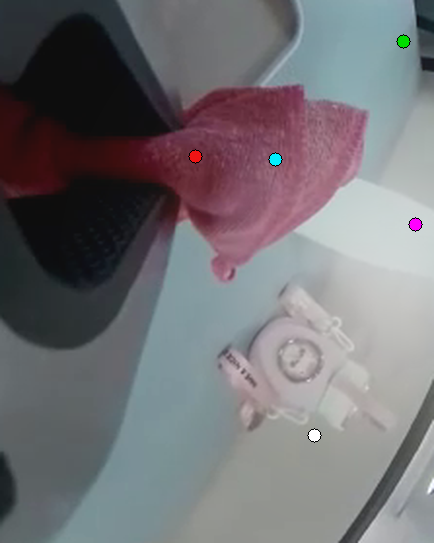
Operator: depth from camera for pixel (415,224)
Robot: Estimated at 24.4 centimetres.
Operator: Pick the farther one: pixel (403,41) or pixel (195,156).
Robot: Pixel (403,41) sits farther back.
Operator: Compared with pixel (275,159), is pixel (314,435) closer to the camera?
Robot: no
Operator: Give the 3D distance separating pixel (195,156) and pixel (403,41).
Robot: 56.4 centimetres or so.
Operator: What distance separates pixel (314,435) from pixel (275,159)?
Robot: Just about 49.7 centimetres.
